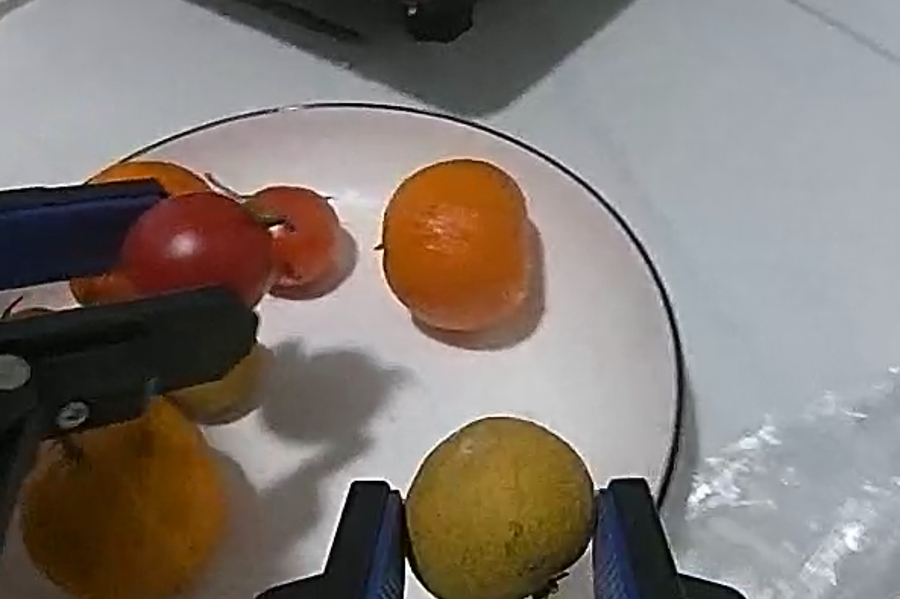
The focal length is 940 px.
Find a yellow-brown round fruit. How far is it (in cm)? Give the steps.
Location: (504, 490)
Edge pixels: (405, 514), (592, 514)
Size in the image = 592 − 405 = 187 px
Physical size ≈ 2.4 cm
Depth = focal length × physical size ÷ size in the image = 940 × 2.4 ÷ 187 = 12.1 cm
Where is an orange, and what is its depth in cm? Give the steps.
Location: (453, 223)
Edge pixels: (456, 159), (456, 331)
Size in the image = 331 − 159 = 172 px
Physical size ≈ 4.0 cm
Depth = focal length × physical size ÷ size in the image = 940 × 4.0 ÷ 172 = 21.9 cm
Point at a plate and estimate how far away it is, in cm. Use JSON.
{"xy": [360, 388], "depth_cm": 22.6}
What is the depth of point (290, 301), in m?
0.244
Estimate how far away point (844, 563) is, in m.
0.145
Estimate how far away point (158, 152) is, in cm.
25.1
